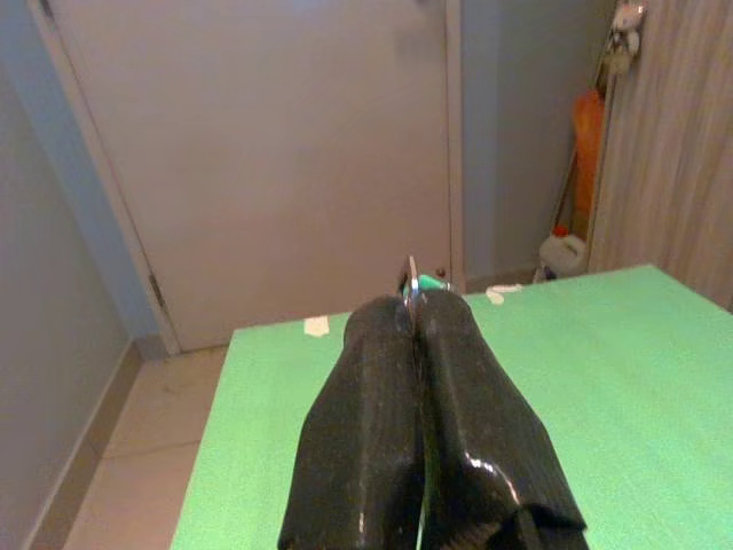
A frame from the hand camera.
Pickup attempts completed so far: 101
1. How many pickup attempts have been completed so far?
101 attempts
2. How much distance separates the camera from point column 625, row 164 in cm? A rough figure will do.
88 cm
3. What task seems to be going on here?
The gripper seems to be reaching over the green table to handle a small object at its tips.
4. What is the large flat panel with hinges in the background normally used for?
Closing off a doorway.
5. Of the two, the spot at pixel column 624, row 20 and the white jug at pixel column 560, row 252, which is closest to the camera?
the spot at pixel column 624, row 20
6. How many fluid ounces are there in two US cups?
There are 16 US fluid ounces in two US cups.
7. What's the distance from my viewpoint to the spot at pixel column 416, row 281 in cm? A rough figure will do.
10 cm
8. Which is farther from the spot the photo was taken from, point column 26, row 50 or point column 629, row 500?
point column 26, row 50
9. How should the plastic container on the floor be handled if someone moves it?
Keep it upright with the cap tight.
